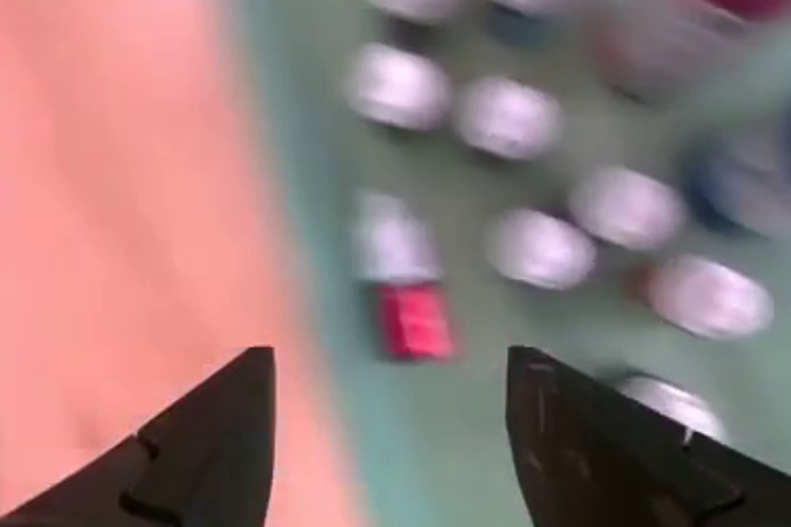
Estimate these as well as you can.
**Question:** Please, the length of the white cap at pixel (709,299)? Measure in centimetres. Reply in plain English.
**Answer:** At full length, the white cap at pixel (709,299) measures close to 3.6 centimetres.

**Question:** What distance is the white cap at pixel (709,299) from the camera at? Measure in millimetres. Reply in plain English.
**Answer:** The z-distance from the camera to the white cap at pixel (709,299) is 177 millimetres.

